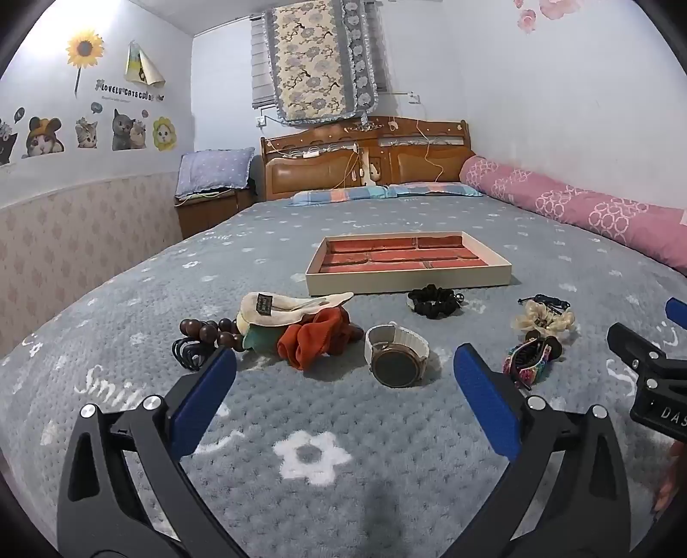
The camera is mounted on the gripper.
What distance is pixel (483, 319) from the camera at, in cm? About 30 centimetres.
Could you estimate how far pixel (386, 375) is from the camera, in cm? About 22 centimetres.
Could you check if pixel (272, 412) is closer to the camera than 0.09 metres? No.
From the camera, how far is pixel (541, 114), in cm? About 97 centimetres.
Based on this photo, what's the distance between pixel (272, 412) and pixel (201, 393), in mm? About 137 millimetres.
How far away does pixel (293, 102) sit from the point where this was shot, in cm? About 184 centimetres.
